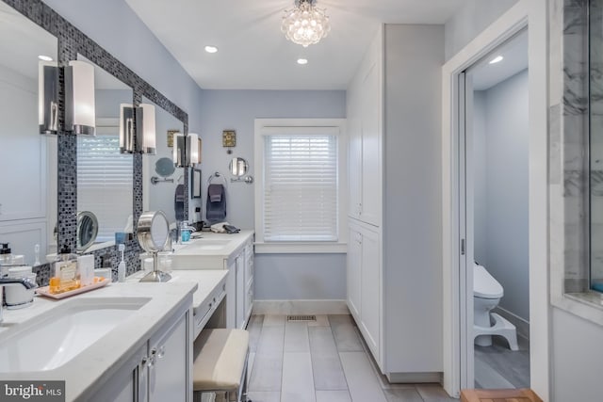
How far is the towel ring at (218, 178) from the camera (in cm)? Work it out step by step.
Edge pixels: (207, 181), (227, 181)
Physical size ≈ 23.0 cm
Size in the image = 227 - 207 = 20 px
Focal length ≈ 310 px
Depth = focal length * physical size / size in the image = 310 * 23.0 / 20 = 356.5 cm
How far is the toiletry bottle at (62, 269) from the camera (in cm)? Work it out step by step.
Edge pixels: (64, 245), (69, 291)
Physical size ≈ 18.0 cm
Size in the image = sqrt((69 - 64)^2 + (291 - 245)^2) = 46 px
Depth = focal length * physical size / size in the image = 310 * 18.0 / 46 = 121.3 cm
